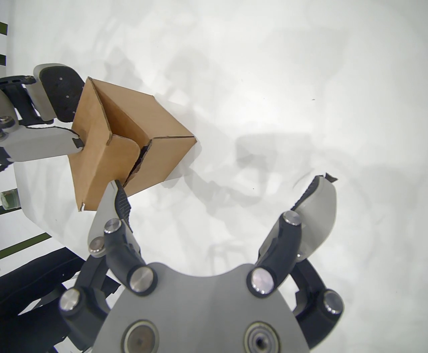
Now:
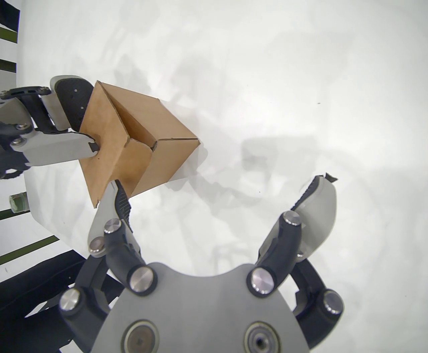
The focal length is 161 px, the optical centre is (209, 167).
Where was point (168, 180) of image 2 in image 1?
[165, 179]
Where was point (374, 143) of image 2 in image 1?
[370, 142]
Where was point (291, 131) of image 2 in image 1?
[288, 129]
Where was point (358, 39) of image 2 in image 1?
[357, 36]
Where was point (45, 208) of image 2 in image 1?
[37, 205]
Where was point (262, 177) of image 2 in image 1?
[258, 175]
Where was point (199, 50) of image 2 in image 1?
[194, 44]
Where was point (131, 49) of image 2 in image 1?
[124, 41]
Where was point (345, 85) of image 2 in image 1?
[343, 83]
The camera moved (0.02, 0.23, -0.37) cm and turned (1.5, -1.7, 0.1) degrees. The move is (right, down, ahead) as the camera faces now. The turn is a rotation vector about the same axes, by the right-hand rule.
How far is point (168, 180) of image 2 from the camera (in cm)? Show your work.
Same point in image 1: (165, 179)
Lens distortion: small
Without the rotation = (165, 179) rotated by (-1.5, 1.7, -0.1) degrees = (170, 183)
Disparity in y = 183 - 180 = 3 px, too small to triangulate
Depth by eye ≈ 22.2 cm
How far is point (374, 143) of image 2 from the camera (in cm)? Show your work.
Same point in image 1: (370, 142)
Lens distortion: too large to triangulate
Depth by eye ≈ 13.5 cm
